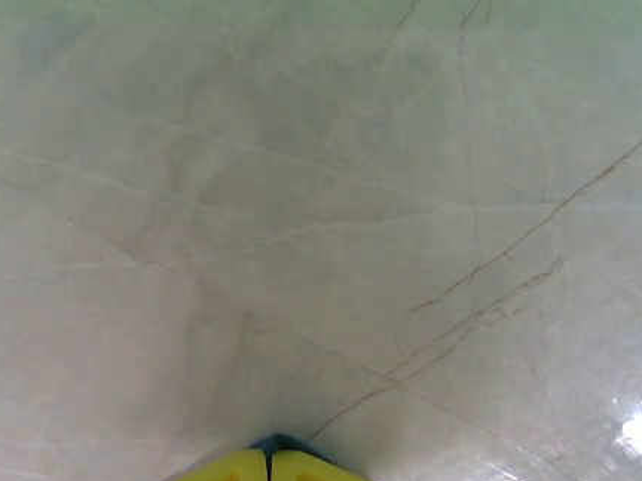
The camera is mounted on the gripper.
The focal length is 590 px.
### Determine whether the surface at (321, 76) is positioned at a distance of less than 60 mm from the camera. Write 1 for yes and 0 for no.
0

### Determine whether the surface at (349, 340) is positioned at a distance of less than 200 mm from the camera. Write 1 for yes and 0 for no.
1

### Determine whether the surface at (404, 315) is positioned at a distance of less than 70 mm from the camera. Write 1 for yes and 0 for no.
0

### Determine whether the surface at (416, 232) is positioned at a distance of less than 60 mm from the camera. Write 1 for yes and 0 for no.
0

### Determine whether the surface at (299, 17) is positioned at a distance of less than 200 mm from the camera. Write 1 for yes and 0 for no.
1

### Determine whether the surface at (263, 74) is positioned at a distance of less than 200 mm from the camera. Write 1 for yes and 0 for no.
1

